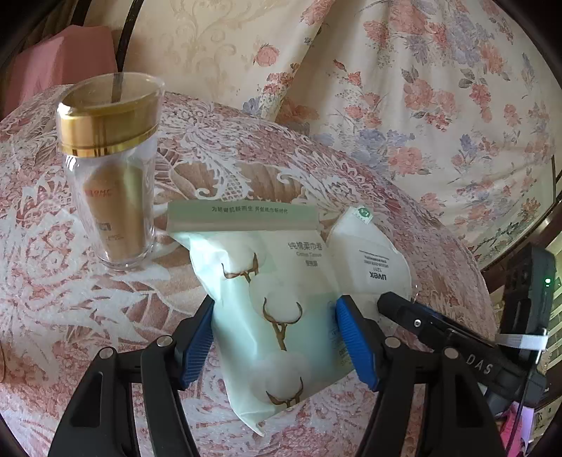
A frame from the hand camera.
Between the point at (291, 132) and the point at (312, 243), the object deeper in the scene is the point at (291, 132).
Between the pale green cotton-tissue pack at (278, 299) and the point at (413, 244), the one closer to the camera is the pale green cotton-tissue pack at (278, 299).
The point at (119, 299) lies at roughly 98 mm from the camera.
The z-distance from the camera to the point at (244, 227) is 119 mm.
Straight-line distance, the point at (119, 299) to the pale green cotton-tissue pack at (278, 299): 92 mm.
